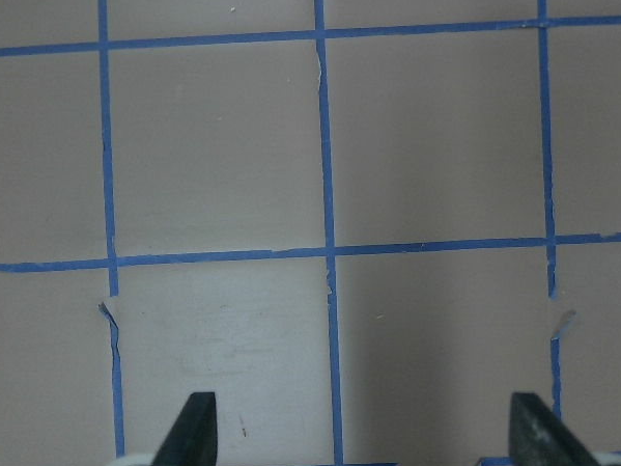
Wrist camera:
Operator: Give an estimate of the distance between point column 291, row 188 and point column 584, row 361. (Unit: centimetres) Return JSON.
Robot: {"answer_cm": 37.1}
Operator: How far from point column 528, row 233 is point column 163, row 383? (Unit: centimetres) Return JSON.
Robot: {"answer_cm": 43.2}
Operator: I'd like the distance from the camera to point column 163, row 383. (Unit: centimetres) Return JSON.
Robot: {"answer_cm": 53.5}
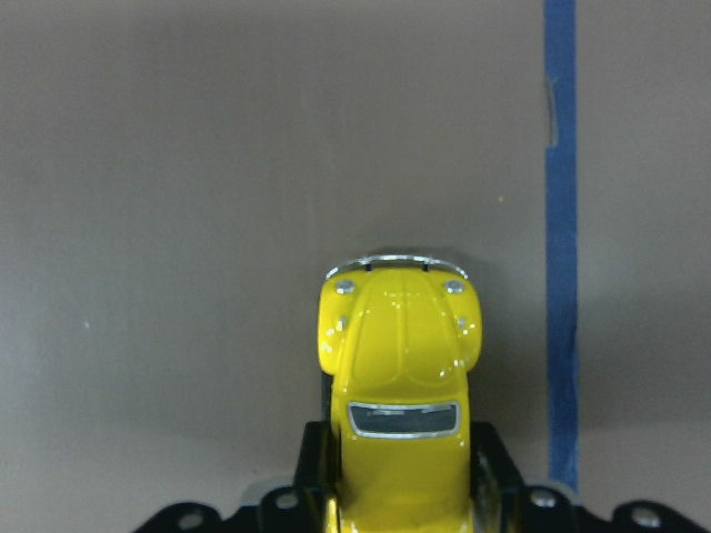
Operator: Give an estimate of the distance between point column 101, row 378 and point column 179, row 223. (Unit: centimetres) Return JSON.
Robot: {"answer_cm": 5.5}
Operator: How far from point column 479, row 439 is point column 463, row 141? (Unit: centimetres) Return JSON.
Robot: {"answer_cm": 8.8}
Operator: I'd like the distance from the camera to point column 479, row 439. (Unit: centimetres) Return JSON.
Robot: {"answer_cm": 13.1}
